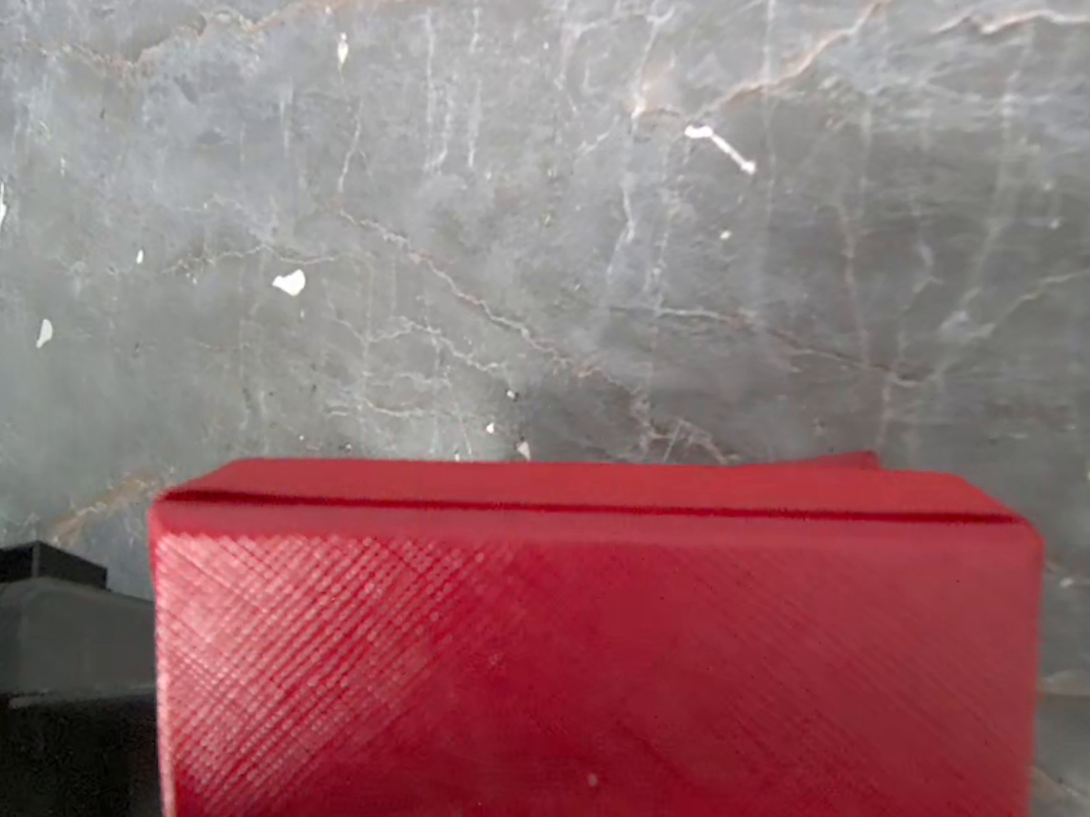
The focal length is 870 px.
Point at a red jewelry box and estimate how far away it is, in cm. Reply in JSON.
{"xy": [598, 736], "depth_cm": 8.0}
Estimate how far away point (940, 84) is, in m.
0.137
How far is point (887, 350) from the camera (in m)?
0.142
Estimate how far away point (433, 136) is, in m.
0.192
